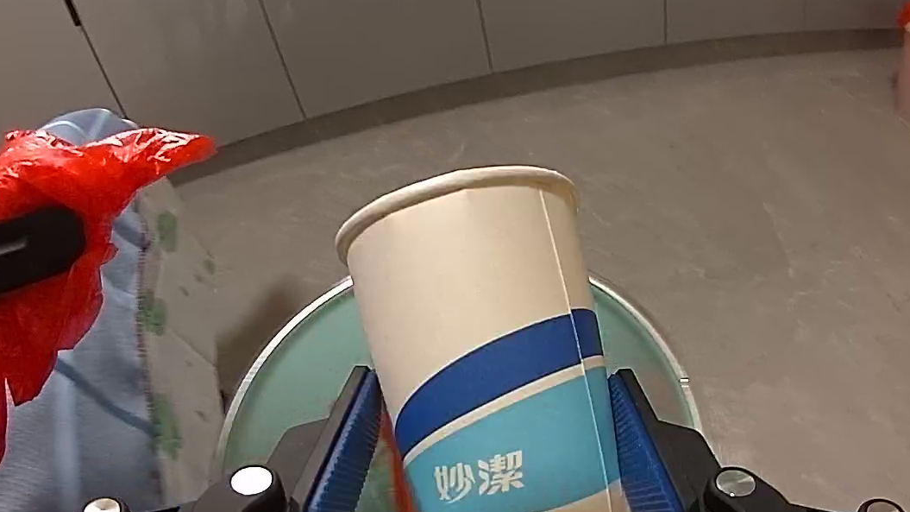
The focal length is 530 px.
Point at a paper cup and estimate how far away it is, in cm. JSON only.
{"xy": [470, 279], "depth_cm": 10.0}
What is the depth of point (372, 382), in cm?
11.3
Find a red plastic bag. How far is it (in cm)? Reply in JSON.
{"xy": [53, 302], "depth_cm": 10.5}
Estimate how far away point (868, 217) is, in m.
0.761
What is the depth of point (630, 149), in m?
0.979
